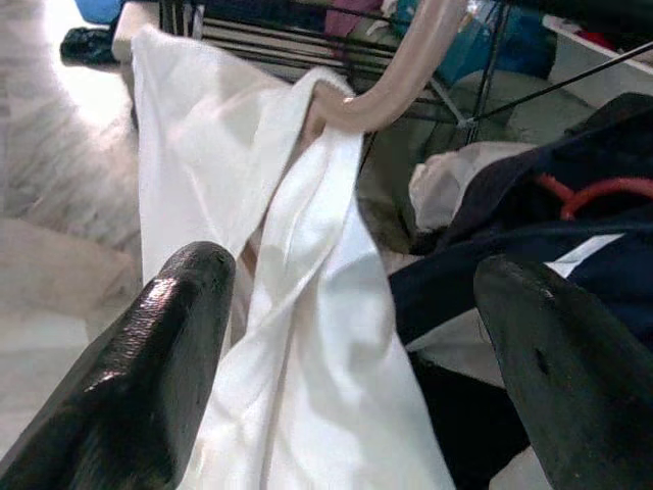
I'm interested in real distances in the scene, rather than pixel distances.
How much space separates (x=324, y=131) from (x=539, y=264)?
0.070 metres

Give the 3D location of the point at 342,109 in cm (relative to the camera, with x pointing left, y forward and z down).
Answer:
(-0.3, 11.5, -3.7)

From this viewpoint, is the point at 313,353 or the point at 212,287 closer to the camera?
the point at 212,287

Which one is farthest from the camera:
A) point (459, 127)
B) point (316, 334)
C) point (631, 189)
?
point (459, 127)

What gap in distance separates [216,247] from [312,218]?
4.0 cm

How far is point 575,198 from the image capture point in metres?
0.234

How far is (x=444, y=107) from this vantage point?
32.64 inches

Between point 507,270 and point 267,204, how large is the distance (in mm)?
79

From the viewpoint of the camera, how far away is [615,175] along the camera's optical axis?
229mm

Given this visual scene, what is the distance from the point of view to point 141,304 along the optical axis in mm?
68

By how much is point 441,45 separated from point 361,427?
12.1 cm

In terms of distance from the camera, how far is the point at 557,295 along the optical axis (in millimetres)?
74

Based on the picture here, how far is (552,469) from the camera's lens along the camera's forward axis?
73 mm

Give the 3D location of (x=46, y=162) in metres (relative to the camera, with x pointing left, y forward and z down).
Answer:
(0.800, 1.142, -0.225)

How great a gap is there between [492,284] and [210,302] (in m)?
0.062

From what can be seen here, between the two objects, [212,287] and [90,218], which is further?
[90,218]

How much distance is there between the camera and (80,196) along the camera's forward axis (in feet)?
3.559

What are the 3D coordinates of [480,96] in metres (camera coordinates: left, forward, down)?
(-0.279, 0.778, -0.278)

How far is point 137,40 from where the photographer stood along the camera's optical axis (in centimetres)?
26.2

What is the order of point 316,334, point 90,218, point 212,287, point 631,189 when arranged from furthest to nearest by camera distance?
1. point 90,218
2. point 631,189
3. point 316,334
4. point 212,287

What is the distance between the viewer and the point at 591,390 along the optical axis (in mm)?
62

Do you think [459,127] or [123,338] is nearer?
[123,338]

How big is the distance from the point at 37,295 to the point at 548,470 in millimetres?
1048
